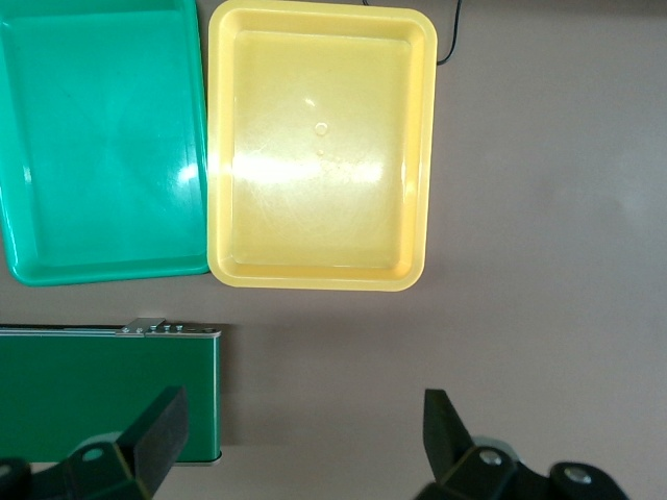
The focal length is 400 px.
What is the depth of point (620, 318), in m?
0.55
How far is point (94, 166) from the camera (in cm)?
49.4
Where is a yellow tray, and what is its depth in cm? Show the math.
Position in the image: (318, 145)
Opposite edges: (209, 142), (431, 149)
Span in the image = √((431 − 209)² + (149 − 142)²) = 222 px
Physical span ≈ 26.4 cm
Depth = focal length × physical span / span in the image = 400 × 26.4 / 222 = 47.6 cm
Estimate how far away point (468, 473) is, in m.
0.10
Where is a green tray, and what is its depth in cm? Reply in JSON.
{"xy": [99, 134], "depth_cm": 49.0}
